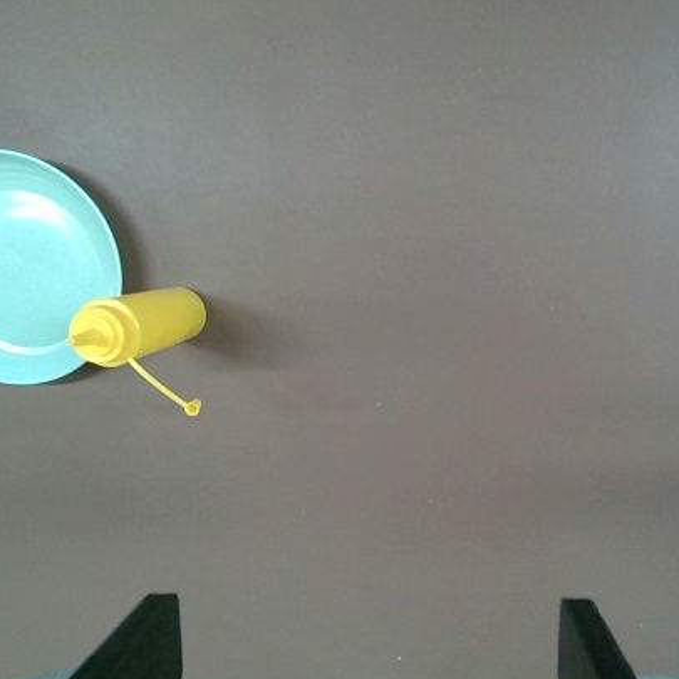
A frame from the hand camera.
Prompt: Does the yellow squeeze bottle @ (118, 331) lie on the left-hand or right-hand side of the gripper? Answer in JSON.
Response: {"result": "left"}

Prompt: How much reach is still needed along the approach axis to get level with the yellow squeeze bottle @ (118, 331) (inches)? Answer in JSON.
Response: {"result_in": 11.0}

